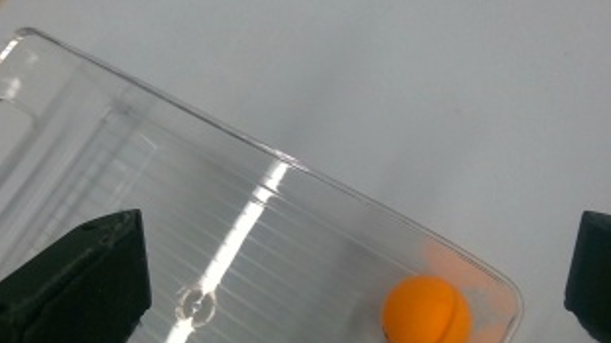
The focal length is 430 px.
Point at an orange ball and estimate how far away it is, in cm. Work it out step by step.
Position in the image: (428, 318)
Edge pixels: (383, 320), (472, 320)
Span in pixels = 472 - 383 = 89 px
True span ≈ 3.8 cm
Distance = focal length × true span / span in pixels = 430 × 3.8 / 89 = 18.4 cm
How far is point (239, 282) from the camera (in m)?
0.241
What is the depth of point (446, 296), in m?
0.185
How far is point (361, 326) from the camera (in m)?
0.227
